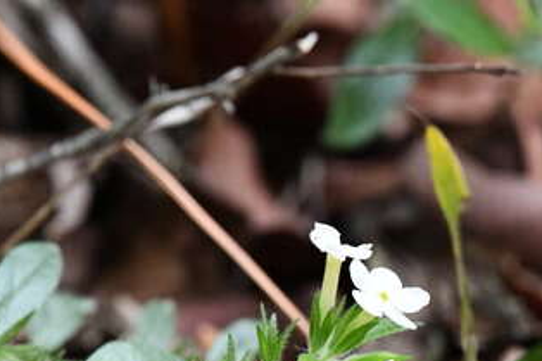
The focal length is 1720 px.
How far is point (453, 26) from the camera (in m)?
0.470
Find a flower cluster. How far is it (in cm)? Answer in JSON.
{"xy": [366, 280], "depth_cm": 27.4}
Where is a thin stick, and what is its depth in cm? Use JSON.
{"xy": [403, 69], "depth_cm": 36.1}
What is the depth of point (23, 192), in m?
0.486
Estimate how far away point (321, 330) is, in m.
0.276
